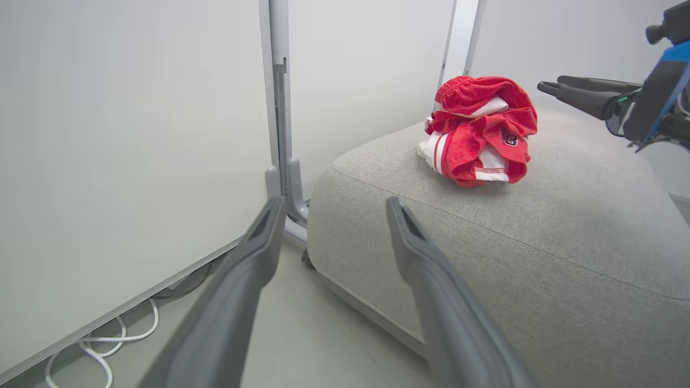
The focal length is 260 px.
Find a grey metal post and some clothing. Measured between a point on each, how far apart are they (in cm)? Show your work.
Grey metal post: pixel (280, 108), depth ≈ 66.6 cm
Clothing: pixel (480, 132), depth ≈ 33.9 cm
Gap across the image ≈ 36.0 cm
Depth gap = 66.6 - 33.9 = 32.7 cm
Distance = √(gap across the image² + depth gap²) = √(36.0² + 32.7²) = 48.6 cm
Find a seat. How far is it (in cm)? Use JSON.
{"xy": [512, 231], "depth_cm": 31.3}
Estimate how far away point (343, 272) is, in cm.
48.6
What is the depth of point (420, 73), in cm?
123.0
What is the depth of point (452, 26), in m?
1.266
